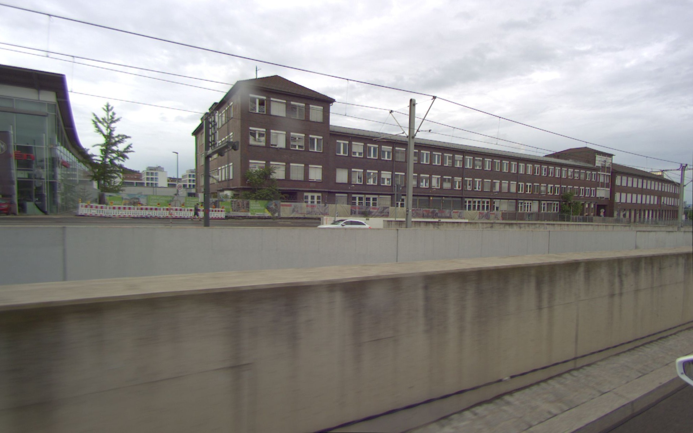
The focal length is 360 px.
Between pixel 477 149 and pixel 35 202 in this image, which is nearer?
pixel 35 202

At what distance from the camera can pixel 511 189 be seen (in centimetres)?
7245

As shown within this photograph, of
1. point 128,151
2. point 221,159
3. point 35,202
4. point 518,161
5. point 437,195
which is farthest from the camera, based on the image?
point 518,161

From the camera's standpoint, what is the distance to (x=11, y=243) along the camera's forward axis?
325 inches

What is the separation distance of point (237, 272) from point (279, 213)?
105ft

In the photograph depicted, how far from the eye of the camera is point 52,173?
36861 mm

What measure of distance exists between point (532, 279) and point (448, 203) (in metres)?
62.3

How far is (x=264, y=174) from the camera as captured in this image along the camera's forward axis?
4396cm

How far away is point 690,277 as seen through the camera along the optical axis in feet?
15.6

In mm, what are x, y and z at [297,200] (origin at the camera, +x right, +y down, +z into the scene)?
(-6774, -2425, 46960)

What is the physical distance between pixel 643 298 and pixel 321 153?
46.0 meters

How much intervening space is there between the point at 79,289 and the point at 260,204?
1288 inches

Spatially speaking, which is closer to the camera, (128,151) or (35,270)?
(35,270)

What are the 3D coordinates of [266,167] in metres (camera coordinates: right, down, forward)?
(-10.10, -6.10, 43.50)

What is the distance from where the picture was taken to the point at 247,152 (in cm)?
4331

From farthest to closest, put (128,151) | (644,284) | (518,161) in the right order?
(518,161)
(128,151)
(644,284)

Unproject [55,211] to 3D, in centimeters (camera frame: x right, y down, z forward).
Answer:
(-2812, -71, 3405)

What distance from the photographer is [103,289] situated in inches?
362

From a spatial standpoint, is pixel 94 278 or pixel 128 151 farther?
pixel 128 151

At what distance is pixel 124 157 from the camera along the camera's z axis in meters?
42.0

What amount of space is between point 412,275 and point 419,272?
0.36 meters

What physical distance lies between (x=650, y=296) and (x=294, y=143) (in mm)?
44878

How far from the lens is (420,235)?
14697mm
